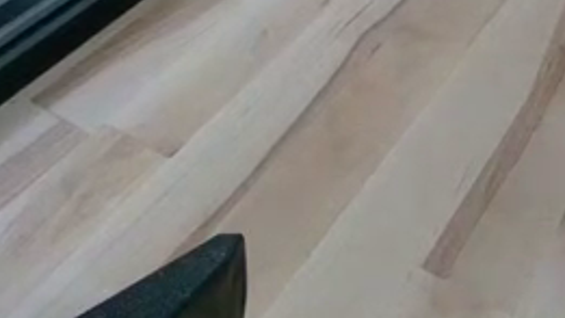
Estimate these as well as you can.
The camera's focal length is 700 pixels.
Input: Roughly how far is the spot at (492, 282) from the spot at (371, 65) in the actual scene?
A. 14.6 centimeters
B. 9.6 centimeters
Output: A.
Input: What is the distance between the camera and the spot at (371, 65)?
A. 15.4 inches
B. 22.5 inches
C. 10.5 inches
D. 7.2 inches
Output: A.
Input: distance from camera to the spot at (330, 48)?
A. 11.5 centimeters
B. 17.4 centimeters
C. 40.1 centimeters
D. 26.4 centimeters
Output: C.
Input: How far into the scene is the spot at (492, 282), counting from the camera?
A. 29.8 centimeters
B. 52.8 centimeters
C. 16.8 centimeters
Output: A.
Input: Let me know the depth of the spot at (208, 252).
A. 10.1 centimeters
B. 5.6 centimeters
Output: A.
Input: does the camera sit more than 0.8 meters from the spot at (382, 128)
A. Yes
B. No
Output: B.
